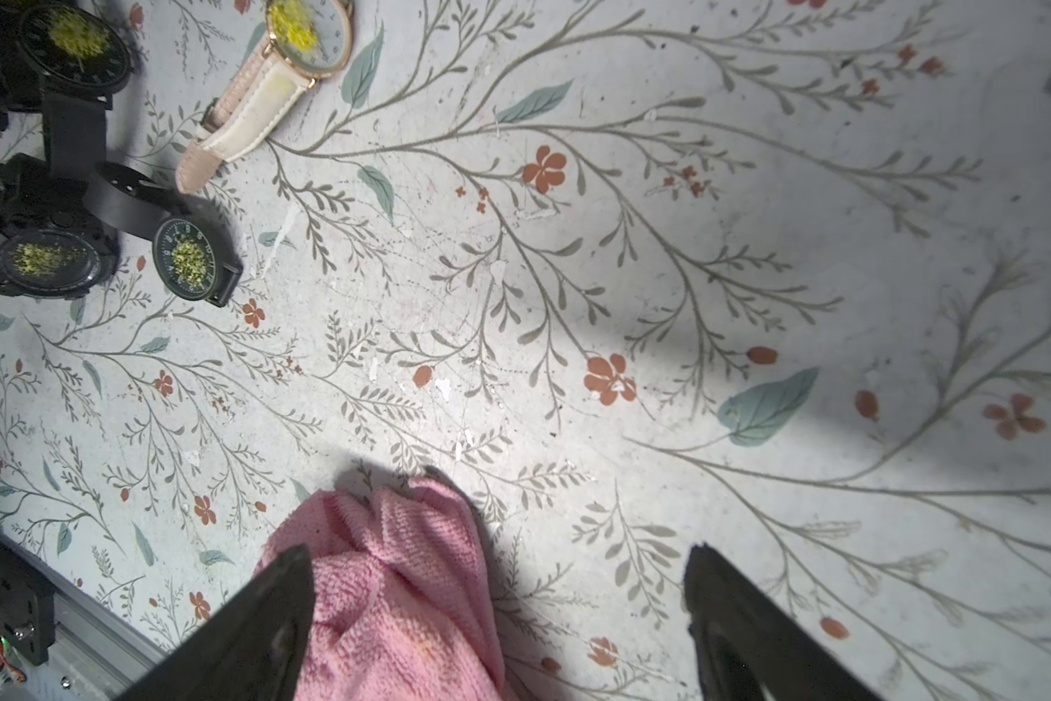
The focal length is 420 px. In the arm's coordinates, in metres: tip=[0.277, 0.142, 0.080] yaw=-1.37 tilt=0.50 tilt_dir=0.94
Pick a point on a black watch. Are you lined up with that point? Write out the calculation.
Black watch: at (199, 269)
Where the gripper would land: (573, 452)
Offset right in the picture ≈ -0.189 m
Offset up in the picture ≈ 0.068 m
Picture right, in the arm's axes = (cos(yaw), sin(yaw)) = (cos(-1.37), sin(-1.37)) = (0.199, -0.980)
Picture up, in the arm's axes = (-sin(yaw), cos(yaw)) = (0.980, 0.199)
Move = offset right × picture right + offset up × picture up = -0.189 × (0.199, -0.980) + 0.068 × (0.980, 0.199) = (0.029, 0.199) m
Target = tip + move = (0.277, 0.142) + (0.029, 0.199) = (0.306, 0.341) m
Length of the move = √(0.029² + 0.199²) = 0.201 m
Lined up (within 0.02 m)? 0.201 ≥ 0.02, so no
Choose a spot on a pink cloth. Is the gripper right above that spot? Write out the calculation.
Pink cloth: at (402, 637)
Where the gripper would land: (573, 452)
Offset right in the picture ≈ -0.055 m
Offset up in the picture ≈ -0.060 m
Picture right, in the arm's axes = (cos(yaw), sin(yaw)) = (cos(-1.37), sin(-1.37)) = (0.199, -0.980)
Picture up, in the arm's axes = (-sin(yaw), cos(yaw)) = (0.980, 0.199)
Move = offset right × picture right + offset up × picture up = -0.055 × (0.199, -0.980) + (-0.060) × (0.980, 0.199) = (-0.070, 0.042) m
Target = tip + move = (0.277, 0.142) + (-0.070, 0.042) = (0.207, 0.184) m
Length of the move = √((-0.070)² + 0.042²) = 0.082 m
Lined up (within 0.02 m)? 0.082 ≥ 0.02, so no
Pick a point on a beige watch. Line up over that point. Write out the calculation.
Beige watch: at (302, 53)
Where the gripper would land: (573, 452)
Offset right in the picture ≈ -0.108 m
Offset up in the picture ≈ 0.146 m
Picture right, in the arm's axes = (cos(yaw), sin(yaw)) = (cos(-1.37), sin(-1.37)) = (0.199, -0.980)
Picture up, in the arm's axes = (-sin(yaw), cos(yaw)) = (0.980, 0.199)
Move = offset right × picture right + offset up × picture up = -0.108 × (0.199, -0.980) + 0.146 × (0.980, 0.199) = (0.122, 0.135) m
Target = tip + move = (0.277, 0.142) + (0.122, 0.135) = (0.399, 0.277) m
Length of the move = √(0.122² + 0.135²) = 0.182 m
Lined up already (within 0.02 m)? 0.182 ≥ 0.02, so no
